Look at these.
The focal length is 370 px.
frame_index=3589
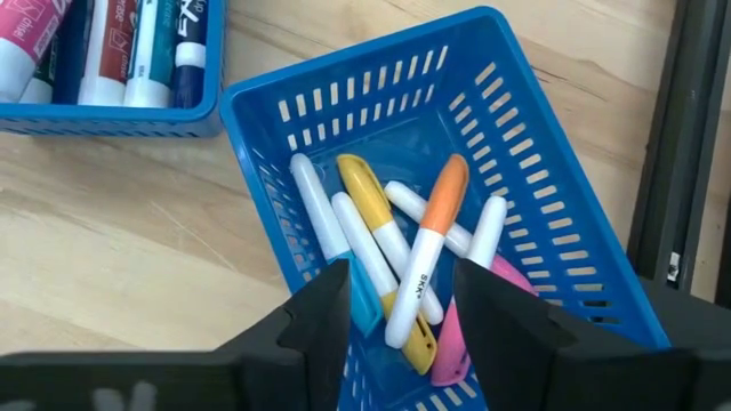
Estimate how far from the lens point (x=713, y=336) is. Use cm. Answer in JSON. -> {"result_cm": 17.0}
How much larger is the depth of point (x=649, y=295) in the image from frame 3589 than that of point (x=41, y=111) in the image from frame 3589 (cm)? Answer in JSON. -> {"result_cm": 5.5}
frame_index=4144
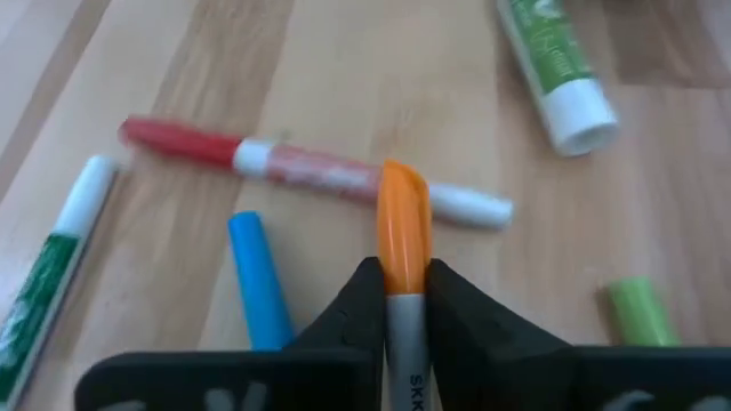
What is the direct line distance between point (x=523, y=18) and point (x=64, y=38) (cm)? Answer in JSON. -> {"result_cm": 19.7}
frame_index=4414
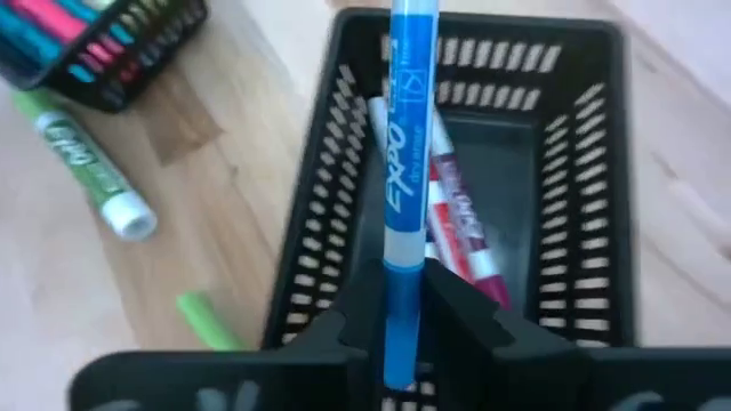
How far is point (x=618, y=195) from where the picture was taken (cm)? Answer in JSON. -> {"result_cm": 12.3}
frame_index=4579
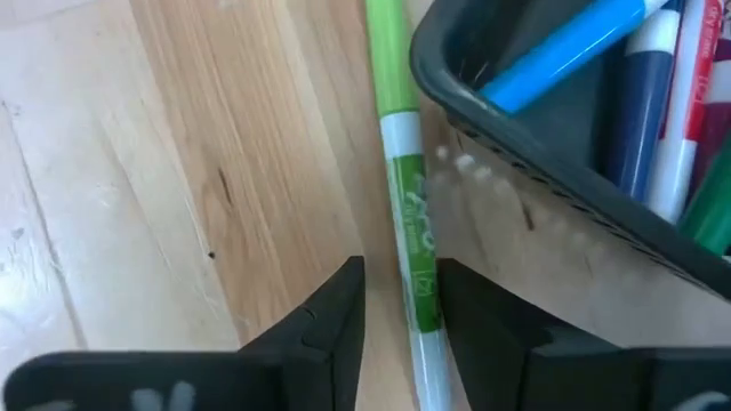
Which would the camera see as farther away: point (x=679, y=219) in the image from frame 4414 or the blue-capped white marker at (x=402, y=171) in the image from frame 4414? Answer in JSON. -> {"result": "point (x=679, y=219) in the image from frame 4414"}
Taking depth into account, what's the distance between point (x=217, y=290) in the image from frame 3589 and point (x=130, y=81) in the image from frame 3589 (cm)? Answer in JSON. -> {"result_cm": 9.8}
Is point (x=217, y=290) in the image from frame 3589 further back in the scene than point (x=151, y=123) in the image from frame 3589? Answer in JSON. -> {"result": true}
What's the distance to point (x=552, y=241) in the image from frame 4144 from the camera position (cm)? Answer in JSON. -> {"result_cm": 11.3}
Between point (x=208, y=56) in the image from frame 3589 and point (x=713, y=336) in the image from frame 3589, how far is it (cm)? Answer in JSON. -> {"result_cm": 24.6}
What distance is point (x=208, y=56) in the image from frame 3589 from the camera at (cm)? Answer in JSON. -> {"result_cm": 12.8}
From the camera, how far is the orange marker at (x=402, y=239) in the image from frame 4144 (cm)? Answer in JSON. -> {"result_cm": 9.6}
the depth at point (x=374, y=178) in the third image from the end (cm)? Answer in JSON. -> {"result_cm": 11.8}
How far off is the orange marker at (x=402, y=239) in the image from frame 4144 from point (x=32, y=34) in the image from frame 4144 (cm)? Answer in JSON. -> {"result_cm": 20.0}
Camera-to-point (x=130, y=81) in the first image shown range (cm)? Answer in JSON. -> {"result_cm": 15.7}
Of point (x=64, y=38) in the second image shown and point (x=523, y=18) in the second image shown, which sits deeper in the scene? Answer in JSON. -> {"result": "point (x=64, y=38) in the second image shown"}
